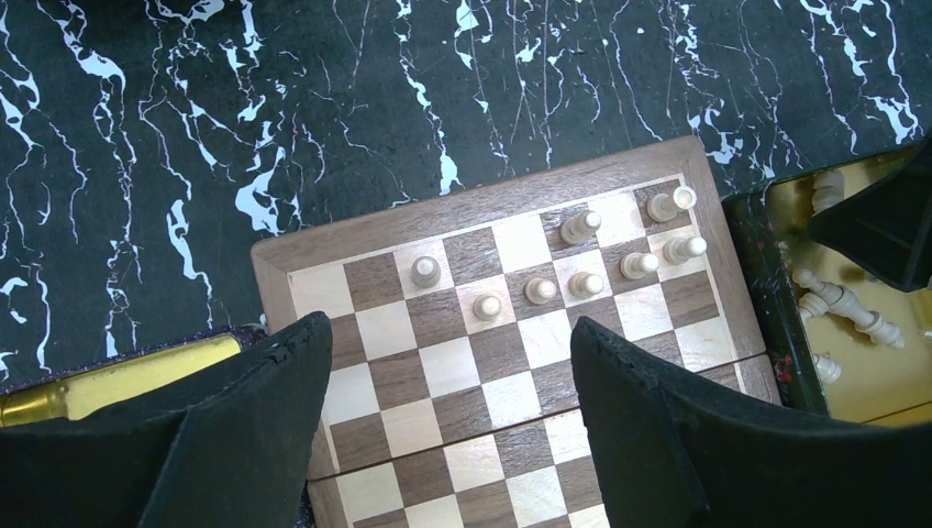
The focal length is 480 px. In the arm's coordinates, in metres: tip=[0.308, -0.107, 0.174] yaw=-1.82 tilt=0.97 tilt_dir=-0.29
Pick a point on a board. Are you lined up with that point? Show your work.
Board: pixel (444, 376)
Spot straight below the gripper: (440, 318)
Error right in the picture ≈ 0.001 m
Error up in the picture ≈ -0.034 m
Picture right, in the arm's axes = (cos(yaw), sin(yaw)) = (cos(-1.82), sin(-1.82)) = (-0.247, -0.969)
Picture up, in the arm's axes = (-sin(yaw), cos(yaw)) = (0.969, -0.247)
Move = error right * picture right + error up * picture up = 0.001 * (-0.247, -0.969) + (-0.034) * (0.969, -0.247) = (-0.033, 0.007) m
Target = tip + move = (0.308, -0.107) + (-0.033, 0.007) = (0.275, -0.100) m
Length of the move = sqrt((-0.033)^2 + 0.007^2) = 0.034 m
Lined up (within 0.02 m)? 0.034 >= 0.02, so no
